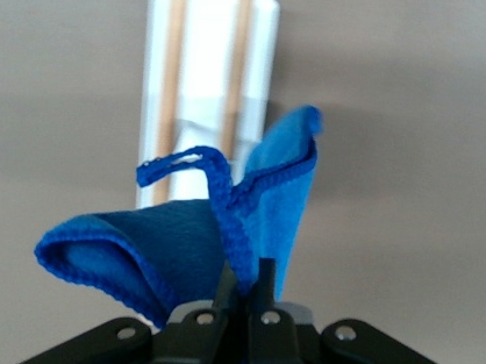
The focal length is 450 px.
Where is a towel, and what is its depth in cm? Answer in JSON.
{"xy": [155, 257], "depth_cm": 16.8}
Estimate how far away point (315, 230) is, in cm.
45.7
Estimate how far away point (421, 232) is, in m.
0.471
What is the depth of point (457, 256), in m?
0.482
